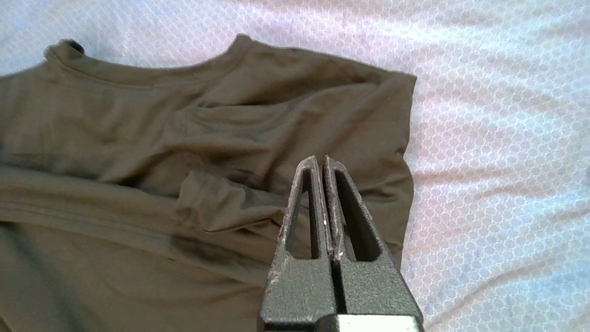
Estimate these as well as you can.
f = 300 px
* **3D distance between the garment at <138, 138> and pixel <118, 254>:** 4.4 inches.
* **estimated depth of pixel <404, 195>:** 9.3 inches.
* **foreground pick, the garment at <138, 138> vs pixel <398, 226>:** Pixel <398, 226>.
* **direct distance pixel <294, 141>–pixel <541, 186>:** 8.0 inches.
* **pixel <49, 295> camera depth:** 10.8 inches.
* **foreground pick, pixel <61, 37> vs pixel <541, 186>:** Pixel <541, 186>.
* **lens-to-pixel <118, 254> distance:** 11.0 inches.
